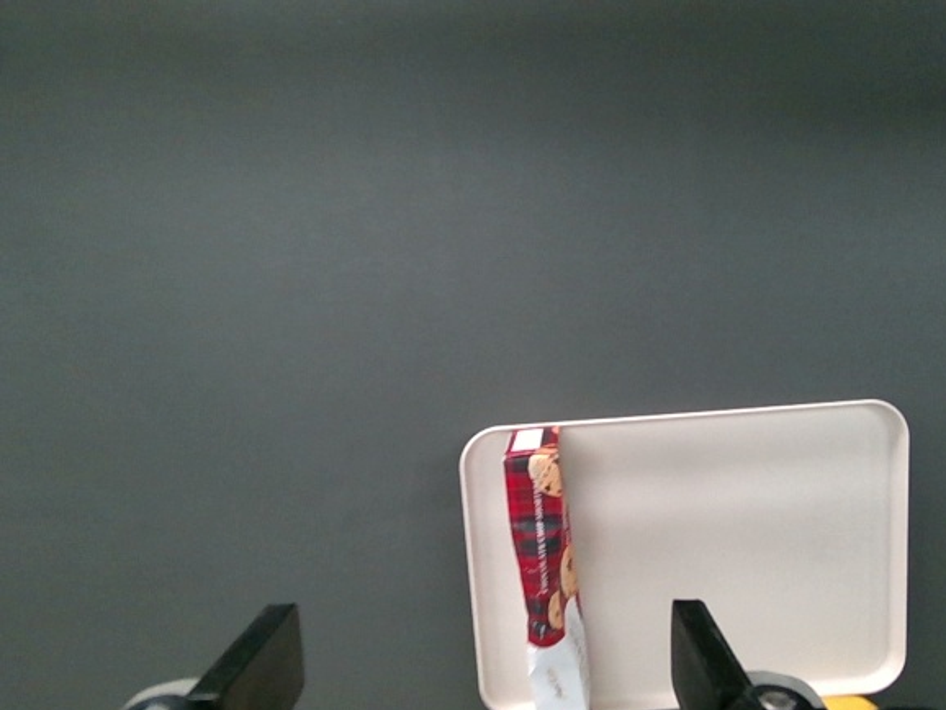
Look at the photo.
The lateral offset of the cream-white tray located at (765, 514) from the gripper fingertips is twenty-one centimetres to the right.
